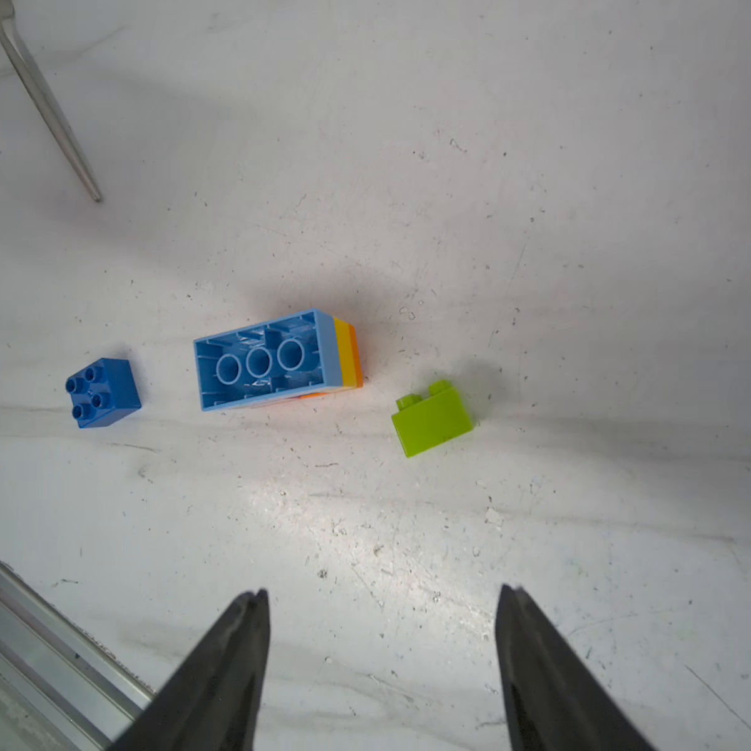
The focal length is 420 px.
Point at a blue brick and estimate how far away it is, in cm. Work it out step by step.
Position in the image: (102, 392)
Endpoints: (93, 363), (110, 423)
Span in the image = sqrt((110 - 93)**2 + (423 - 363)**2) = 62 px
Physical span ~ 3.5 cm
Depth = focal length * physical span / span in the image = 420 * 3.5 / 62 = 23.7 cm
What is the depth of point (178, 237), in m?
0.264
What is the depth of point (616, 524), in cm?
18.9
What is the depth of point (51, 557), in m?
0.281
